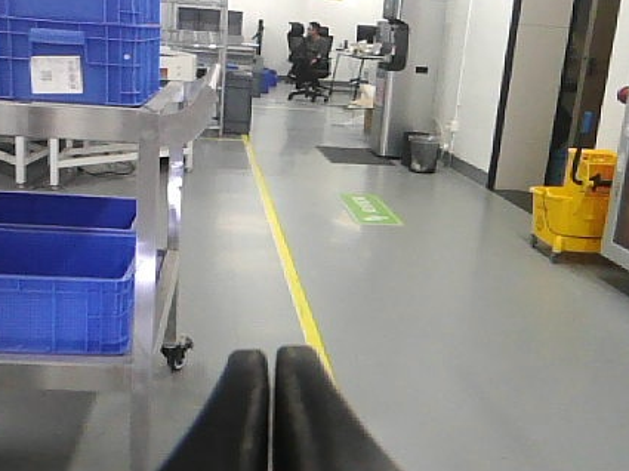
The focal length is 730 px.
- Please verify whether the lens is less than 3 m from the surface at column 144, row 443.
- yes
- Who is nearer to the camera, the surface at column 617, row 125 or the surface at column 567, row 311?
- the surface at column 567, row 311
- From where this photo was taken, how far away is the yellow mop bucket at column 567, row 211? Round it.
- 3.6 m
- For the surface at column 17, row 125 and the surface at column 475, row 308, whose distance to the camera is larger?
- the surface at column 475, row 308
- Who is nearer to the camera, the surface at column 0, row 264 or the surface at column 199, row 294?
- the surface at column 0, row 264
